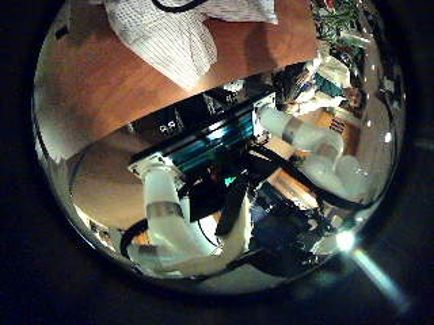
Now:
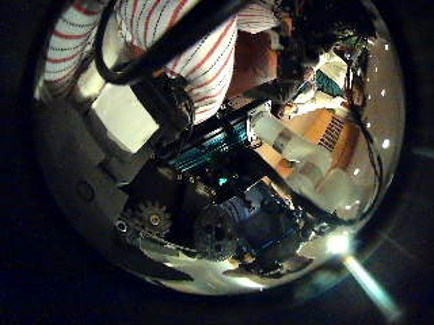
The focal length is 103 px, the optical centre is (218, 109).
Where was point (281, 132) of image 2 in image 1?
[289, 120]
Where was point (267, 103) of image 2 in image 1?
[272, 95]
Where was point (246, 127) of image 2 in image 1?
[252, 120]
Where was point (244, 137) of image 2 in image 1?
[251, 131]
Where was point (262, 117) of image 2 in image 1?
[268, 108]
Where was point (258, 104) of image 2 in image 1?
[263, 96]
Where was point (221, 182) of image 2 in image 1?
[228, 182]
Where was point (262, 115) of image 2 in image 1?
[268, 107]
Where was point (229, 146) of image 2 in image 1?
[236, 142]
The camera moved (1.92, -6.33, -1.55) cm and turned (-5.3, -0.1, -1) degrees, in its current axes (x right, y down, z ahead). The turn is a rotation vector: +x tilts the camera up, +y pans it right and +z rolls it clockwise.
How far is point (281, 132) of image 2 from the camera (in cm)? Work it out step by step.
Same point in image 1: (289, 120)
Lens distortion: too large to triangulate
Depth ≈ 30.9 cm
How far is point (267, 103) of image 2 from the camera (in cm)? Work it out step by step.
Same point in image 1: (272, 95)
Lens distortion: small
With the camera's turn undone = (272, 95) rotated by (5.3, 0.1, 1) degrees = (273, 86)
Shift in y = 86 - 103 = -17 px
Pixels from centre = 86 - 109 = -23 px
Depth = (focal length · move down - pixels from centre · move ahead) / shift = (103 · (-6.33) - (-23) · (-1.55)) / (-17) = (-651.99 - 35.65) / (-17) = -687.64 / (-17) = 40.4 cm
